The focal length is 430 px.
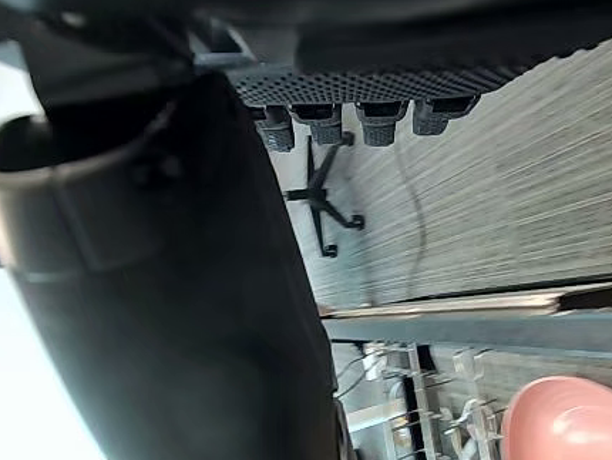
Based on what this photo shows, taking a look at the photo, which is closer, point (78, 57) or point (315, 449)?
point (78, 57)

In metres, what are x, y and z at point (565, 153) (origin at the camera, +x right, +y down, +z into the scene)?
(0.525, -0.156, 0.817)

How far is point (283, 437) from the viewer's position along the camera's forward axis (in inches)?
2.62

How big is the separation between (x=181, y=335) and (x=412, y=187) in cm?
138.2

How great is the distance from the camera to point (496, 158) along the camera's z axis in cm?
100.5

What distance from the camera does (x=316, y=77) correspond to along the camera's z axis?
0.257ft

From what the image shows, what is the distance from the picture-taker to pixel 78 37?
0.049 meters

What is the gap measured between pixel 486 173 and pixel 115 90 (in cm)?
110.7

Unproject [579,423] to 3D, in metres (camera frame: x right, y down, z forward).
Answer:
(0.238, 0.169, 0.356)

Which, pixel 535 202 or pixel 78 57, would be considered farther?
pixel 535 202

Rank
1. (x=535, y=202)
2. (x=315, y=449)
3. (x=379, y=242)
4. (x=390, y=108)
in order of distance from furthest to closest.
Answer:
(x=379, y=242) > (x=535, y=202) > (x=390, y=108) > (x=315, y=449)

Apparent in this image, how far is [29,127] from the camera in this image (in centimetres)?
5.2

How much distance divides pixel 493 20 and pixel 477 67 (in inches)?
0.53

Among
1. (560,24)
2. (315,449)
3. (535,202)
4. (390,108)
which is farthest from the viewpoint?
(535,202)

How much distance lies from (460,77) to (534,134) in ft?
3.157

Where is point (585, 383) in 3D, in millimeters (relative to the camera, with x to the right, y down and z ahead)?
(231, 128, 338)

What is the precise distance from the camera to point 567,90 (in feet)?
2.625

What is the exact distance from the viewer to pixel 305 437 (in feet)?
0.229

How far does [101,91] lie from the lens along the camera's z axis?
2.07 inches

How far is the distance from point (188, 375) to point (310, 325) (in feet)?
0.068

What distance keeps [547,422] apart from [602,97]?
0.637 metres

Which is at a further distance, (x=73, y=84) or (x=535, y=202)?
(x=535, y=202)

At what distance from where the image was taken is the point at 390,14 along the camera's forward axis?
4.8 centimetres
